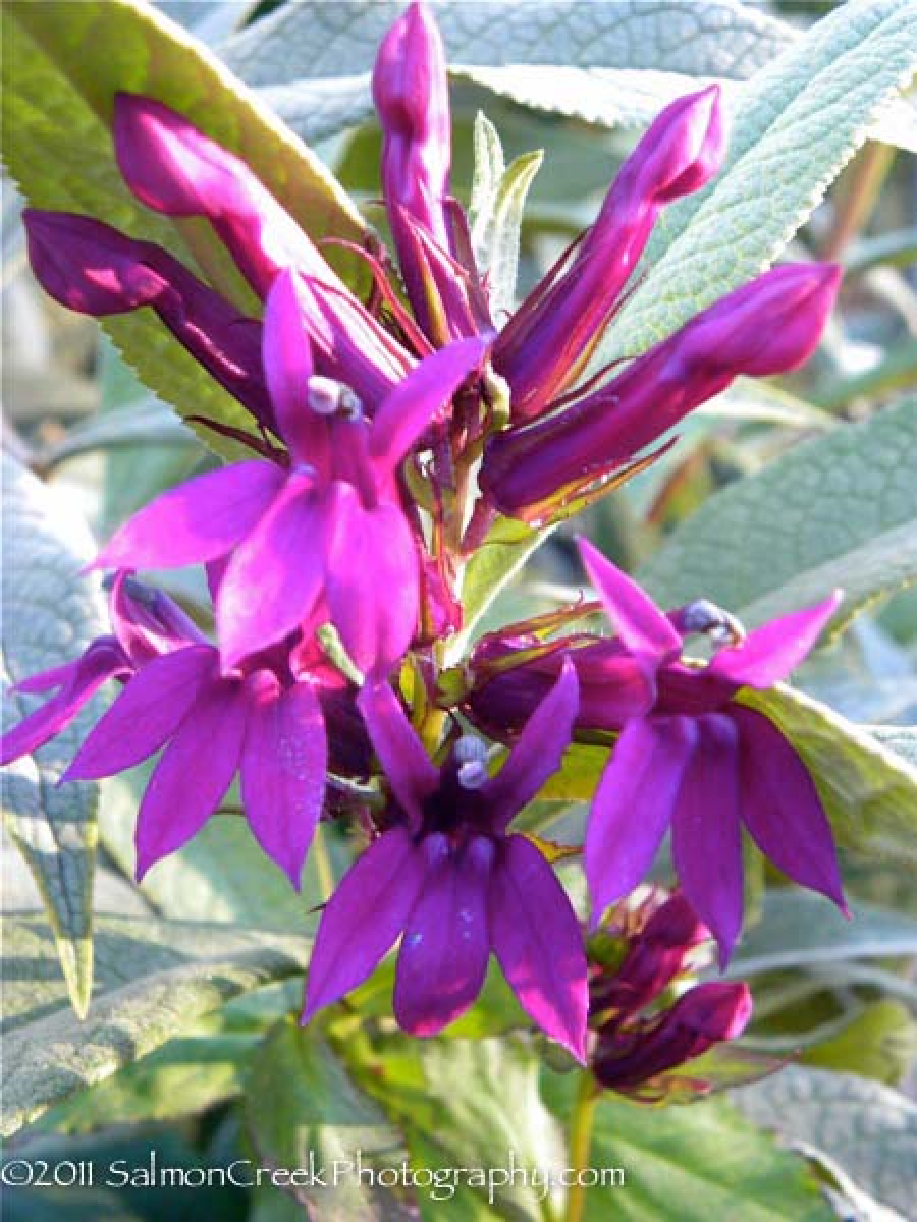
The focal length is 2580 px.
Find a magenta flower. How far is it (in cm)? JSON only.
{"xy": [459, 882], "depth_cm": 19.4}
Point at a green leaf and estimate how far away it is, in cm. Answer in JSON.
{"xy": [498, 212], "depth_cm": 22.9}
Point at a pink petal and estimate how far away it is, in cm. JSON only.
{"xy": [712, 831], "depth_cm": 19.0}
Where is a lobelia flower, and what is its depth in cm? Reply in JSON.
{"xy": [681, 748], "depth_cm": 18.9}
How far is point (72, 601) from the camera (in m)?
0.24
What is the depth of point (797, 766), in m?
0.19
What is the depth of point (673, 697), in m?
0.19
